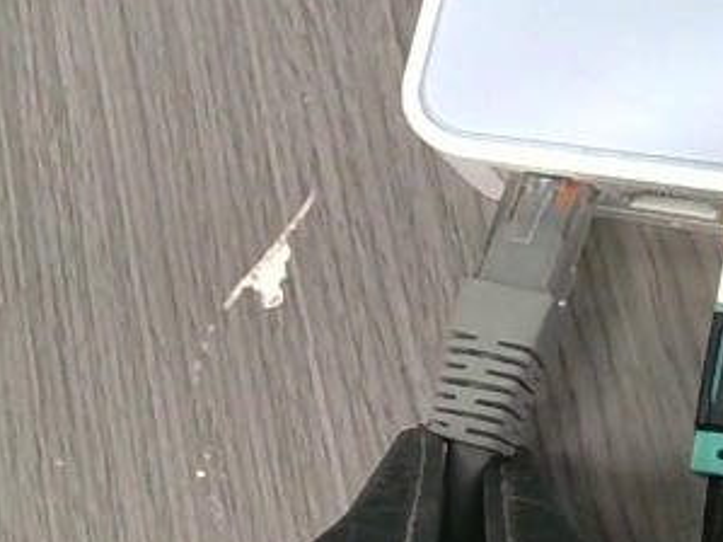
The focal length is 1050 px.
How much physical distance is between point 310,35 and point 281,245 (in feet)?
0.12

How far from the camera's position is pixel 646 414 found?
0.14 metres

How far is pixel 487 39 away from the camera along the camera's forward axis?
0.457ft

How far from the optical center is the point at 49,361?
19.1 cm

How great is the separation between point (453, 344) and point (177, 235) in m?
0.07

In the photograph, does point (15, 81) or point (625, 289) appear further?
point (15, 81)

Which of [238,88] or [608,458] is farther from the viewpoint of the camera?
[238,88]

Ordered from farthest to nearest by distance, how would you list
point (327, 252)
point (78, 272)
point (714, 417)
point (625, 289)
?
point (78, 272) → point (327, 252) → point (625, 289) → point (714, 417)

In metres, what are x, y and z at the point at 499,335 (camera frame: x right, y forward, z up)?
(0.018, 0.133, -0.008)

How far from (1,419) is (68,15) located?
0.251 ft

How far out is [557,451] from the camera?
0.486ft

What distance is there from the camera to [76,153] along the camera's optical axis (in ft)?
0.66

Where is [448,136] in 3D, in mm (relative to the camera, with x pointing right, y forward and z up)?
(12, 138, 17)

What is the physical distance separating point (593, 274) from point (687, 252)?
0.01 metres

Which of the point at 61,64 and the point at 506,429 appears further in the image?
the point at 61,64

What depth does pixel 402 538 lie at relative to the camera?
0.10m

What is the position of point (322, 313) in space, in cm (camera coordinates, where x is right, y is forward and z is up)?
(-0.6, 17.0, -0.7)

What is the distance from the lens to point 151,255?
0.19m

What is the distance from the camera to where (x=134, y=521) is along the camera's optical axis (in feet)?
0.58

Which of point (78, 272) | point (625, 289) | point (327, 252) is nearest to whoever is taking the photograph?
point (625, 289)

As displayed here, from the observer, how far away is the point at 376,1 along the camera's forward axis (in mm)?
180
